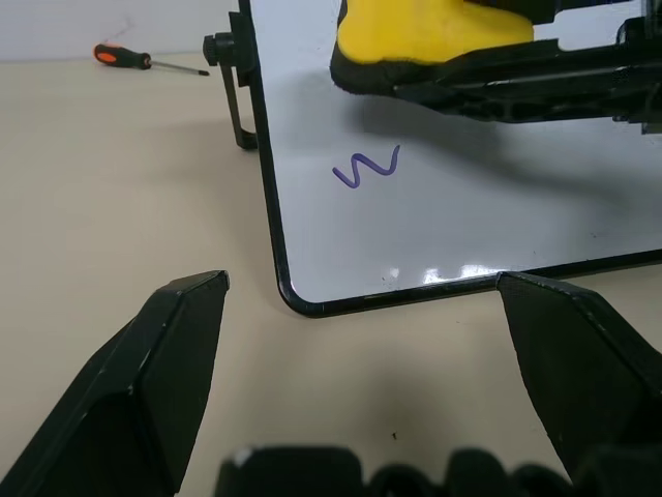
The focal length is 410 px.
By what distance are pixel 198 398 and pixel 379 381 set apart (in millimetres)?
81

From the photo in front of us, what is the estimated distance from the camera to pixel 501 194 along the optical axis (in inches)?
7.27

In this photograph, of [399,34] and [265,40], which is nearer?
[399,34]

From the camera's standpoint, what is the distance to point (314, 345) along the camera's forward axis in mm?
161

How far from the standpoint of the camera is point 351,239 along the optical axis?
174mm

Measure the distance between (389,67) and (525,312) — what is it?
92 mm

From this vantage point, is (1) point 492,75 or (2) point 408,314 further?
(2) point 408,314

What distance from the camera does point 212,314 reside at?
0.091 m

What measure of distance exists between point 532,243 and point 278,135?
0.402ft

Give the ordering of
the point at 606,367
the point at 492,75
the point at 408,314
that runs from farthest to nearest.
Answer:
1. the point at 408,314
2. the point at 492,75
3. the point at 606,367

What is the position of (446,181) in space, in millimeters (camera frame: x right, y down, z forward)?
(52, -31, 184)

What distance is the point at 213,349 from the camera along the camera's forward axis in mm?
92

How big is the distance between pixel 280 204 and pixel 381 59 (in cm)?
7.1

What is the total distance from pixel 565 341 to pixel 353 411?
80 mm

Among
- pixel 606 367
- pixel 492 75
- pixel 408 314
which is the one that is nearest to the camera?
pixel 606 367

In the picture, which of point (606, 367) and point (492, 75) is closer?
point (606, 367)

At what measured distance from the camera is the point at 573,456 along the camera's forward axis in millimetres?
73

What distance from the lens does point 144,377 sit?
0.061 m

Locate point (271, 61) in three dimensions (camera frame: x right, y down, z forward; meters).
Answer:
(-0.028, -0.089, 0.190)

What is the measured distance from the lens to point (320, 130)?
18.4cm

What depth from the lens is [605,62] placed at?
0.113 metres

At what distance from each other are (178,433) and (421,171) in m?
0.148

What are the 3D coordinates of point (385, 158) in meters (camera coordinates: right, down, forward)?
(0.024, -0.041, 0.184)
